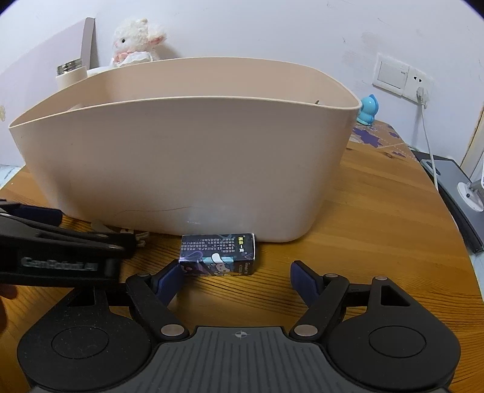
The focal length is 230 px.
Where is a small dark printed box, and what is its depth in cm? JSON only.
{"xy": [204, 254], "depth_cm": 14.3}
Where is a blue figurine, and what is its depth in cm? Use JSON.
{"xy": [368, 109], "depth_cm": 39.7}
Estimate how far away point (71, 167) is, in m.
0.128
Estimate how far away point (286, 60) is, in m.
0.438
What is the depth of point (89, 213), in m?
0.171
